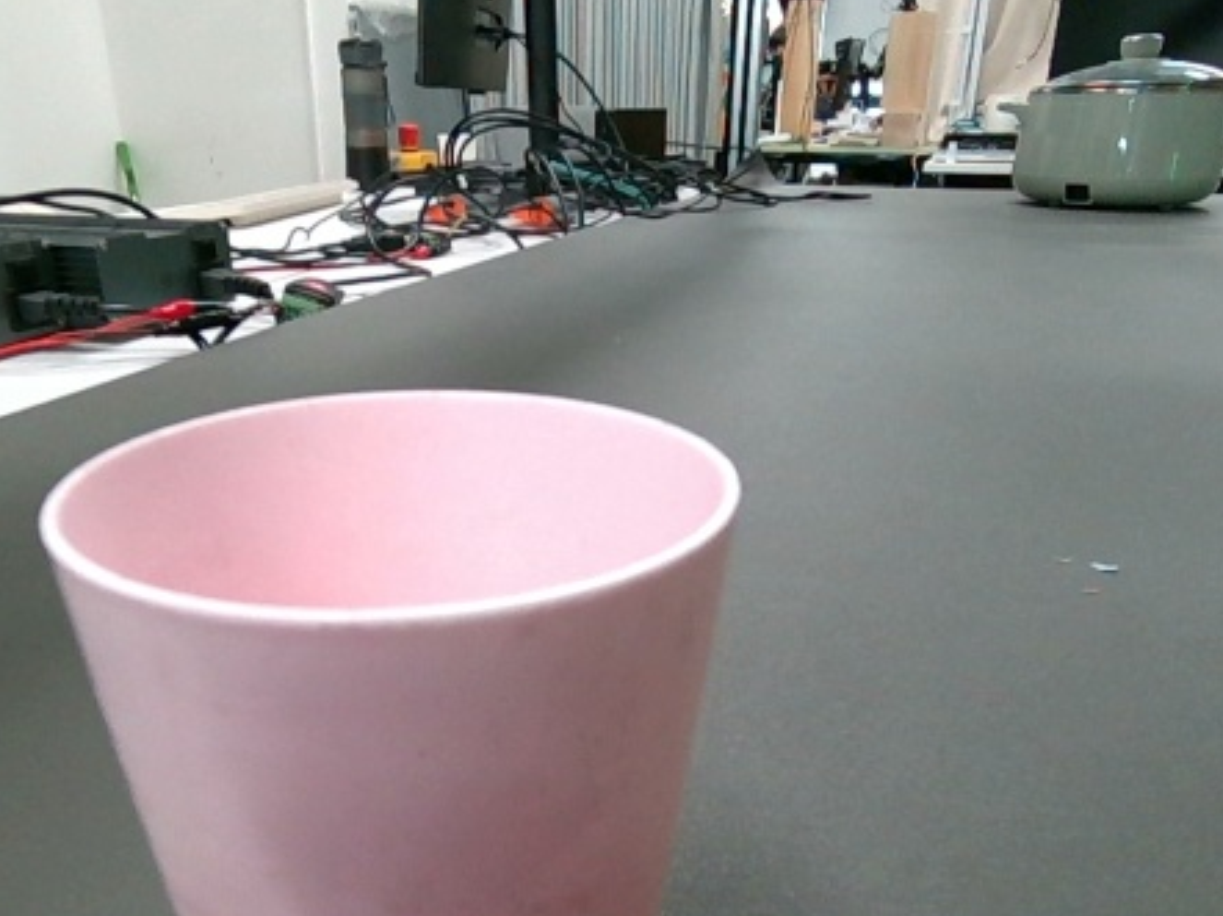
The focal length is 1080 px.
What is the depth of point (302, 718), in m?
0.09
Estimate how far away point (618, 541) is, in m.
0.14
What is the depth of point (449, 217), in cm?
124.0
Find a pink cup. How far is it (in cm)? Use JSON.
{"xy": [397, 632], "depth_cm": 8.7}
